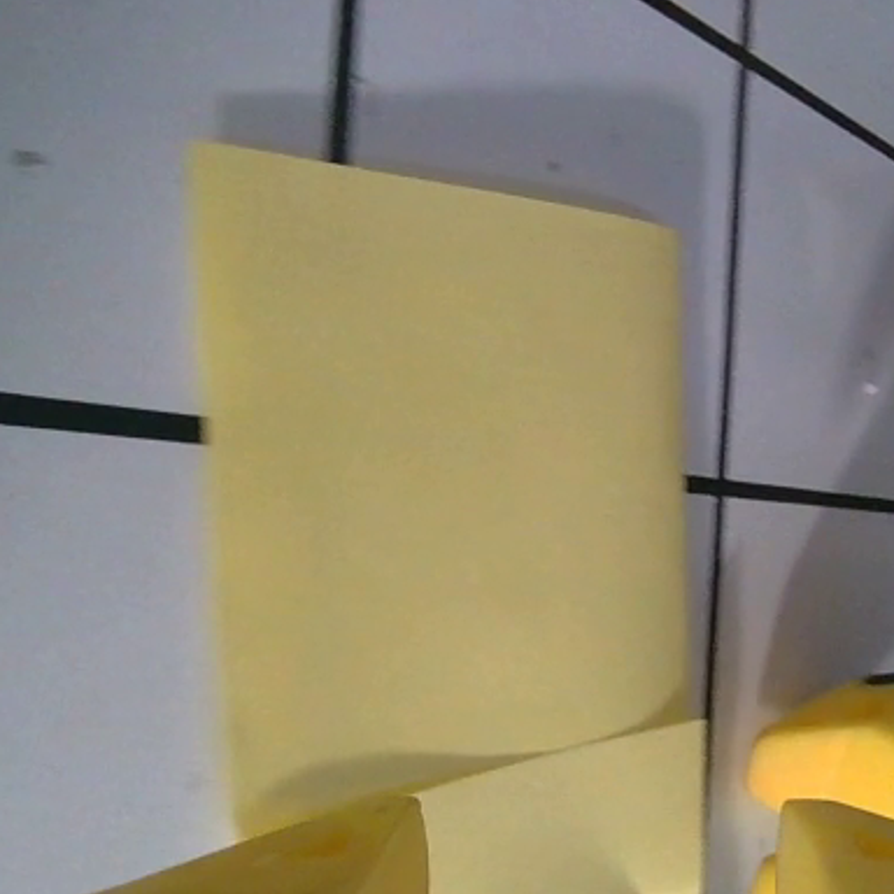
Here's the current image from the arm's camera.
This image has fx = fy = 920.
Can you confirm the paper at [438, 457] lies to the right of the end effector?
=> No.
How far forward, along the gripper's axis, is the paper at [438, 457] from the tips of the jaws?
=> 7.6 centimeters from the fingertips.
